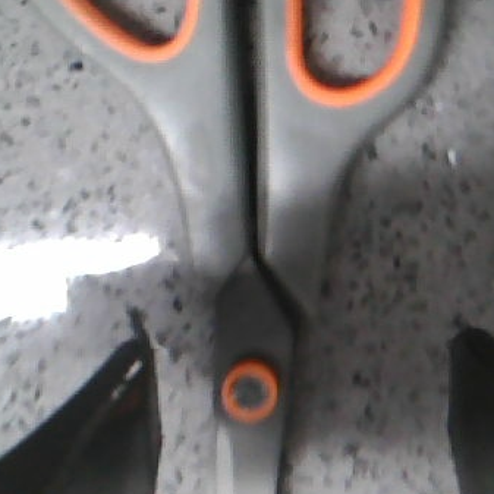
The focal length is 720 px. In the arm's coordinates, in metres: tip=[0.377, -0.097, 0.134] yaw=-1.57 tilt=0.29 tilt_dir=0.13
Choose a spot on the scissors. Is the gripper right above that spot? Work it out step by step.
Scissors: pixel (260, 185)
Going straight down, the gripper lands at: (310, 342)
Offset right in the picture ≈ -0.008 m
Offset up in the picture ≈ 0.032 m
Picture right, in the arm's axes = (cos(yaw), sin(yaw)) = (cos(-1.57), sin(-1.57)) = (0.001, -1.000)
Picture up, in the arm's axes = (-sin(yaw), cos(yaw)) = (1.000, 0.001)
Move = offset right × picture right + offset up × picture up = -0.008 × (0.001, -1.000) + 0.032 × (1.000, 0.001) = (0.032, 0.008) m
Goal = tip + move = (0.377, -0.097) + (0.032, 0.008) = (0.409, -0.089) m
Distance to move = √(0.032² + 0.008²) = 0.033 m
Lined up (within 0.02 m)? 0.033 ≥ 0.02, so no
